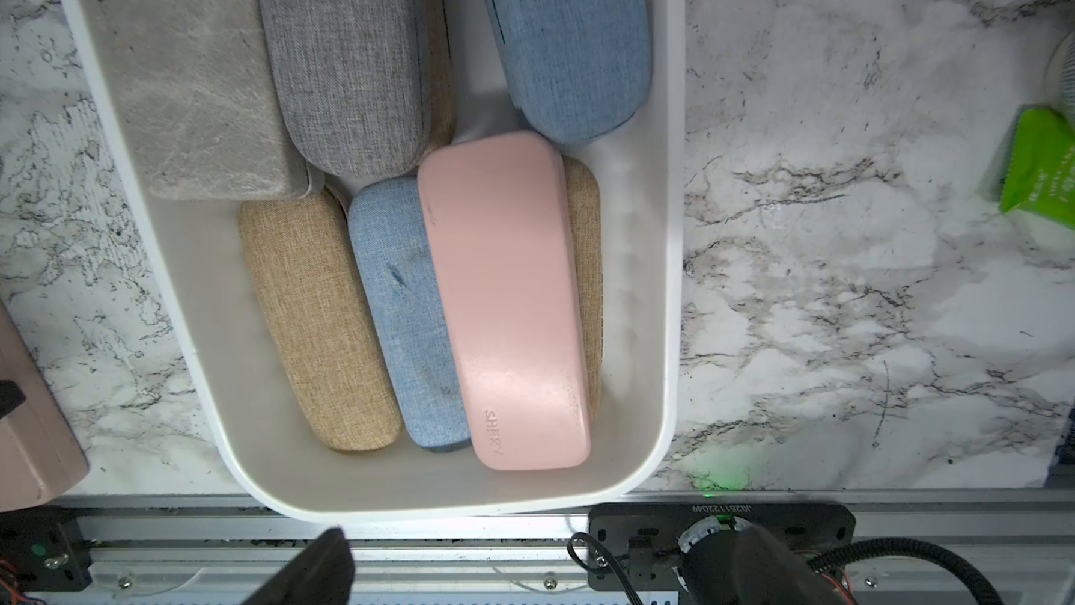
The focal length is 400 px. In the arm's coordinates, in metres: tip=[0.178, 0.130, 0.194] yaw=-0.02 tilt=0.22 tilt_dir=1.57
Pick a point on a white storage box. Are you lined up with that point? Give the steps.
White storage box: at (673, 290)
Where the gripper would land: (549, 373)
Error right in the picture ≈ 0.060 m
Error up in the picture ≈ 0.042 m
Picture right, in the arm's axes = (cos(yaw), sin(yaw)) = (cos(-0.02), sin(-0.02)) = (1.000, -0.020)
Picture up, in the arm's axes = (-sin(yaw), cos(yaw)) = (0.020, 1.000)
Move = error right × picture right + error up × picture up = 0.060 × (1.000, -0.020) + 0.042 × (0.020, 1.000) = (0.061, 0.041) m
New position = tip + move = (0.178, 0.130) + (0.061, 0.041) = (0.239, 0.171) m
Distance to move = √(0.061² + 0.041²) = 0.073 m
Lined up (within 0.02 m)? 0.073 ≥ 0.02, so no
